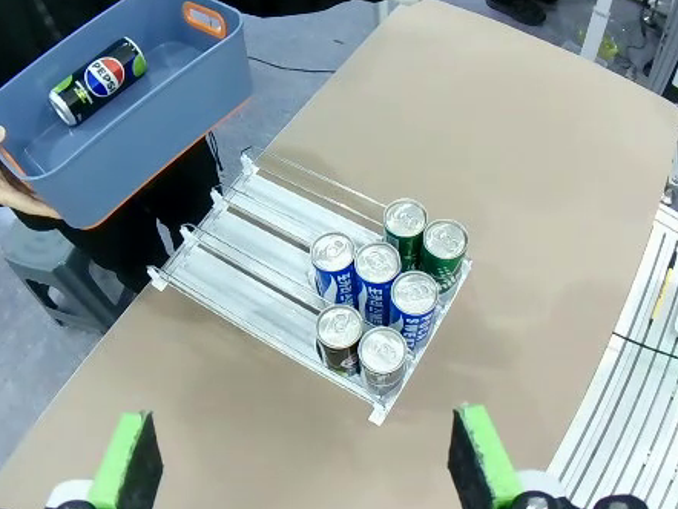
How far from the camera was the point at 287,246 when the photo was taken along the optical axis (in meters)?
0.782

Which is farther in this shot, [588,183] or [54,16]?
[588,183]

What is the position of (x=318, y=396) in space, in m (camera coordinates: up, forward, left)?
(-0.179, 0.682, 0.025)

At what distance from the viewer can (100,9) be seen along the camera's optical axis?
0.639 metres

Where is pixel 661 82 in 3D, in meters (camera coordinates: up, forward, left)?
(0.606, 1.671, -1.161)

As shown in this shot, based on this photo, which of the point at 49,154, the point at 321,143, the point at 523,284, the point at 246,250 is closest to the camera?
the point at 49,154

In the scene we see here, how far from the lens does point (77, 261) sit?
138.8 cm

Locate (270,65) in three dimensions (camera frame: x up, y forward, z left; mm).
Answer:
(815, 2265, 288)

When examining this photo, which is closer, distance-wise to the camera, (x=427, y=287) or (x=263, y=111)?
(x=427, y=287)

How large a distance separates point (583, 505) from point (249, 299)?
0.580m

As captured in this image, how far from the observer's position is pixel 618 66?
6.890ft

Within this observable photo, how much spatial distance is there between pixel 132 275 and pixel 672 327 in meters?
1.091

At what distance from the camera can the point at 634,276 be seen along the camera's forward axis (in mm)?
730

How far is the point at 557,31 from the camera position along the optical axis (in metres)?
2.252

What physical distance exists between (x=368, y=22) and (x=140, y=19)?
1919 millimetres

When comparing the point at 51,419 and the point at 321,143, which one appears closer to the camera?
the point at 51,419

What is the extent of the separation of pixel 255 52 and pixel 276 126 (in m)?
0.448

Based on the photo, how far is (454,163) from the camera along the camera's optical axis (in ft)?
2.740

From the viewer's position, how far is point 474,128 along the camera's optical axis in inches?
34.07

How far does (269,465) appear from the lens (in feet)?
2.112

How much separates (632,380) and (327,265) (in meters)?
0.552

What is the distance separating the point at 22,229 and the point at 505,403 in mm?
1370

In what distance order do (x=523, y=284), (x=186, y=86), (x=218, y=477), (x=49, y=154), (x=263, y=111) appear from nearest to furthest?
(x=186, y=86) → (x=49, y=154) → (x=218, y=477) → (x=523, y=284) → (x=263, y=111)
